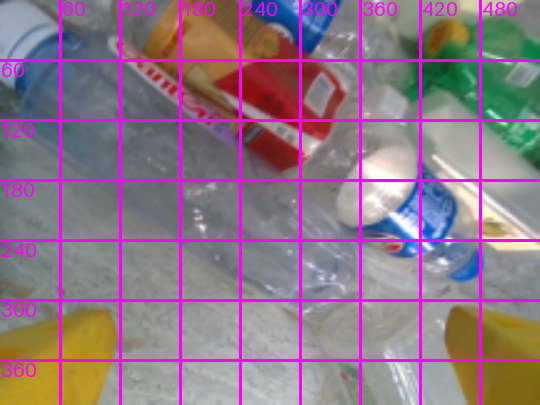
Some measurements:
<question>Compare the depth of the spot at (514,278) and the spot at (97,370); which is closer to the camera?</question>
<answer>the spot at (97,370)</answer>
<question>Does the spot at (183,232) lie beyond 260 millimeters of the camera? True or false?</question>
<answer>false</answer>
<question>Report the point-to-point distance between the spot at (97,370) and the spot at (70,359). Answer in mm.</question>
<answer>approx. 13 millimeters</answer>
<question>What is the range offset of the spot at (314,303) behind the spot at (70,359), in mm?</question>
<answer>approx. 86 millimeters</answer>
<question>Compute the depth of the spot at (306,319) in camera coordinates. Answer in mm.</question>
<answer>approx. 200 millimeters</answer>
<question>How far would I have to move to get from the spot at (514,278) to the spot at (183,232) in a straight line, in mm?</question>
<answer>approx. 316 millimeters</answer>
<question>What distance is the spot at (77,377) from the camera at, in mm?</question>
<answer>approx. 78 millimeters</answer>
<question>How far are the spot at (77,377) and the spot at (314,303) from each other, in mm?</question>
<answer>approx. 108 millimeters</answer>
